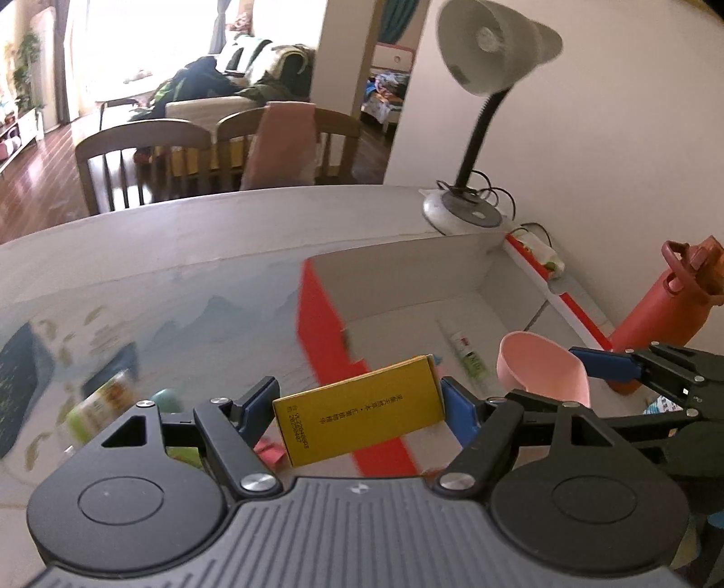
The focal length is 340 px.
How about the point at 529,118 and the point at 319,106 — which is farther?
the point at 319,106

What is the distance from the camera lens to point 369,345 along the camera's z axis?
14.59 inches

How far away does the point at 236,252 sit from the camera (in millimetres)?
440

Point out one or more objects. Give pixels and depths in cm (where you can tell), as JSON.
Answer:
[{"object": "green-capped bottle", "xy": [97, 407], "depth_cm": 21.5}, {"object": "red water bottle", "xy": [665, 311]}, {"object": "bowl", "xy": [540, 367], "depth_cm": 20.4}, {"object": "open red-and-white cardboard box", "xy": [326, 334], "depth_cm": 27.7}, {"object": "small tube", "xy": [466, 350], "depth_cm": 37.0}, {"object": "yellow box", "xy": [362, 409], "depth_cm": 12.9}]

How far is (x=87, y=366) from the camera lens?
27.6cm

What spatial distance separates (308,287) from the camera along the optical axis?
0.294 metres

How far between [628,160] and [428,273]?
482 millimetres

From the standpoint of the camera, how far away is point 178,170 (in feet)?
4.930

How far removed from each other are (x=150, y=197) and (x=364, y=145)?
5.968 ft

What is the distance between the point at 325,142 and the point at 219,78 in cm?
132.5

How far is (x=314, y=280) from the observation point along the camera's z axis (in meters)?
0.280

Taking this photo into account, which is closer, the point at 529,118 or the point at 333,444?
the point at 333,444

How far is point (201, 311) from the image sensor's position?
1.184ft

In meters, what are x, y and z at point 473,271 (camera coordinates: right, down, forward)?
(0.150, -0.042, 0.430)

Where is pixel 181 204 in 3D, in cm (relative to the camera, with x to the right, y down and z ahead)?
(-29.6, -16.4, 49.5)

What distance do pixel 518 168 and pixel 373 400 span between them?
75.4 cm

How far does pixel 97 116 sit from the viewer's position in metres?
1.988

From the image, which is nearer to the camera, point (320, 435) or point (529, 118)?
point (320, 435)
